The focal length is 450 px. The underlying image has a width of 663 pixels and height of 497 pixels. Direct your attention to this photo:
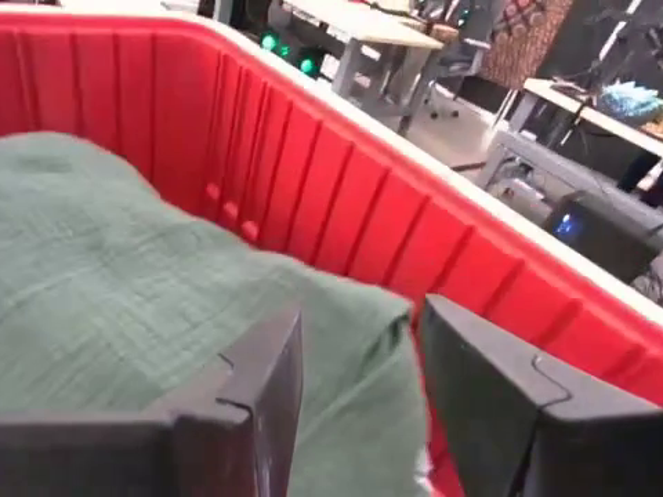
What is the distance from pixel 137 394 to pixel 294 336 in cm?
12.0

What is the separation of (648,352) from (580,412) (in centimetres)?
17.4

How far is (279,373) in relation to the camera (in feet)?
0.232

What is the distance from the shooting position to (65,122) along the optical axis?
0.350 metres

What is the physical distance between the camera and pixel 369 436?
0.636 feet

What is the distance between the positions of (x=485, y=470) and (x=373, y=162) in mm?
222

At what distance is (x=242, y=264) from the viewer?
0.235 m

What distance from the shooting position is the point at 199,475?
0.121 ft

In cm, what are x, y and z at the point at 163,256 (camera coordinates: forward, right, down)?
(23.5, -9.0, 0.4)

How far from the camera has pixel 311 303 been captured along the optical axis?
0.215 m

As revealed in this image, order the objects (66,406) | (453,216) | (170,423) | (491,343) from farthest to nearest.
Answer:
1. (453,216)
2. (66,406)
3. (491,343)
4. (170,423)

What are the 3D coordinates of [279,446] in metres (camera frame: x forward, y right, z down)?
(0.074, -0.009, 0.033)

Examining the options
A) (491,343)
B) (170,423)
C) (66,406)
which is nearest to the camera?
(170,423)

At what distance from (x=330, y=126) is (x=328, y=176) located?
0.033 metres

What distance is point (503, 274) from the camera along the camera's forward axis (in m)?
0.232

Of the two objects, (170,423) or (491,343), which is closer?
(170,423)

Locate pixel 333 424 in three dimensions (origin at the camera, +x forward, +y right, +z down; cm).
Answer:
(19.1, 0.1, 7.6)

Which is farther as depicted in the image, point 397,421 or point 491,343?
point 397,421

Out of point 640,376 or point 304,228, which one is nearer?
point 640,376

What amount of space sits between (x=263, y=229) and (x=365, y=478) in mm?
226

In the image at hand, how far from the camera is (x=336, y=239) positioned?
1.019ft

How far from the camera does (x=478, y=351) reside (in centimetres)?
7.5
